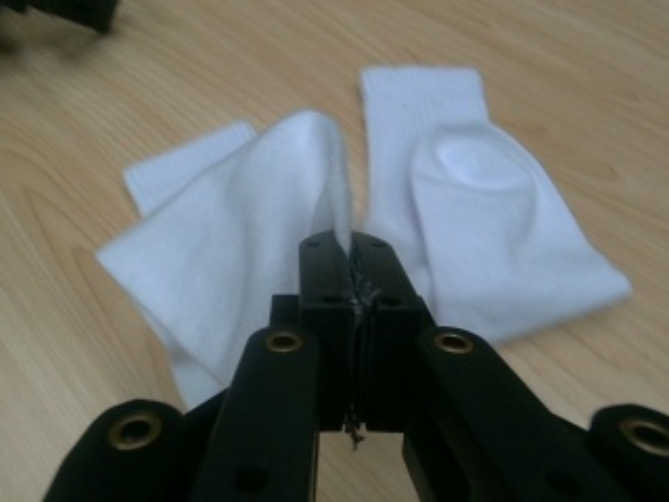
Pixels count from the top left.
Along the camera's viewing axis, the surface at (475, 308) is 7.3 in out.
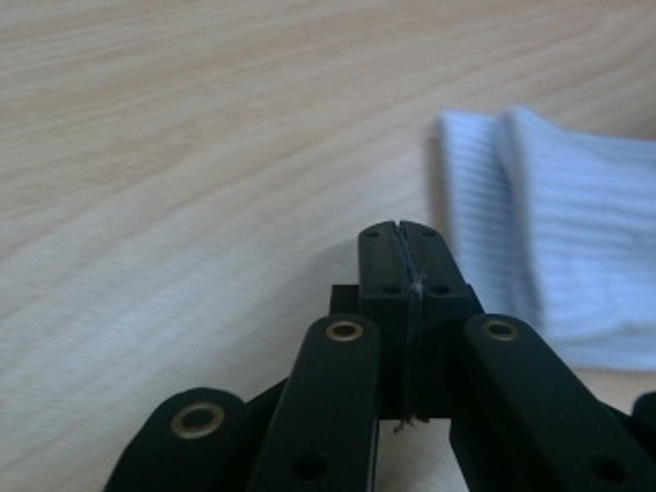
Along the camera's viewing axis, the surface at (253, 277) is 4.3 in out.
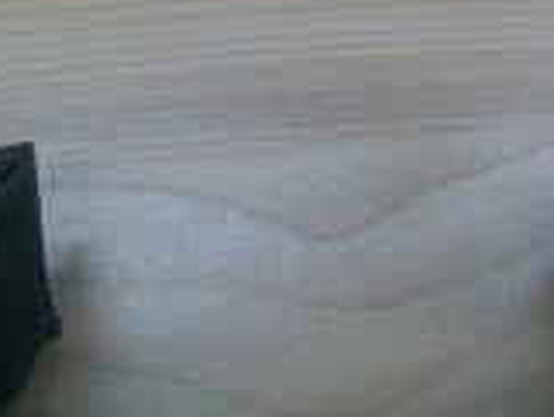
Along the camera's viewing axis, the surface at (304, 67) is 4.6 in out.
